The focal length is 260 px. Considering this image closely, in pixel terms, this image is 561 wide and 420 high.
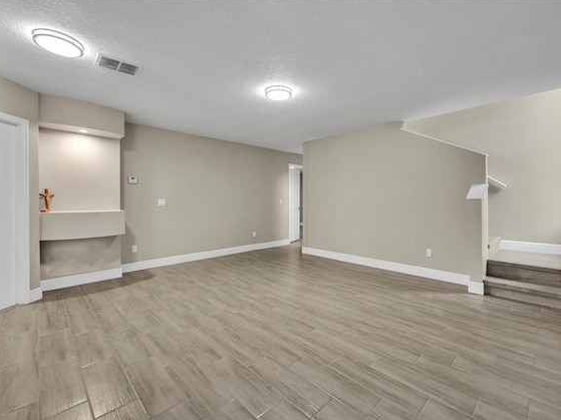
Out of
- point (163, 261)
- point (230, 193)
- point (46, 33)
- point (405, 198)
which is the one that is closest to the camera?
point (46, 33)

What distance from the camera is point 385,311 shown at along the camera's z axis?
2.90m

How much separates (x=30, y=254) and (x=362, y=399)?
4054 mm

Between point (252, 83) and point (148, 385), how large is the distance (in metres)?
2.93

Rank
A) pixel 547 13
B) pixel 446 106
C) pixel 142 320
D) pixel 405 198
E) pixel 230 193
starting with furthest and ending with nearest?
1. pixel 230 193
2. pixel 405 198
3. pixel 446 106
4. pixel 142 320
5. pixel 547 13

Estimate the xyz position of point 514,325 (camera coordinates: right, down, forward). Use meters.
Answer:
(2.32, 1.14, 2.47)

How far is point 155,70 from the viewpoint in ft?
9.13

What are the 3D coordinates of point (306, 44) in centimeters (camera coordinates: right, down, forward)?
(23, -141, 223)

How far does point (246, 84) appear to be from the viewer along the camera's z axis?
3050 mm

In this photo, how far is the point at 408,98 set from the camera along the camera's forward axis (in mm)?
3332

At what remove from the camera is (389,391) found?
66.2 inches

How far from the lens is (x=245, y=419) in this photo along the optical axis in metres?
1.52

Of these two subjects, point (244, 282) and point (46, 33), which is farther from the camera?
point (244, 282)

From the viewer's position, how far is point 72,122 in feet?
12.2

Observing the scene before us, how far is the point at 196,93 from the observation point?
11.0ft

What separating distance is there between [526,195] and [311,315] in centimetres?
439

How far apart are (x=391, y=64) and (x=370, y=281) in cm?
292

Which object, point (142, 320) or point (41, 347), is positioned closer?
point (41, 347)

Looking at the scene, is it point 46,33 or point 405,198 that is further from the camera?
point 405,198

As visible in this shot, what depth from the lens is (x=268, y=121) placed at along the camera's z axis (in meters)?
4.51

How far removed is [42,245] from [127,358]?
2689 mm

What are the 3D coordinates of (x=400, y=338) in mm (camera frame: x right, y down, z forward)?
(1097, 1163, 2323)

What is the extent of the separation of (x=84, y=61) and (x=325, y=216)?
173 inches
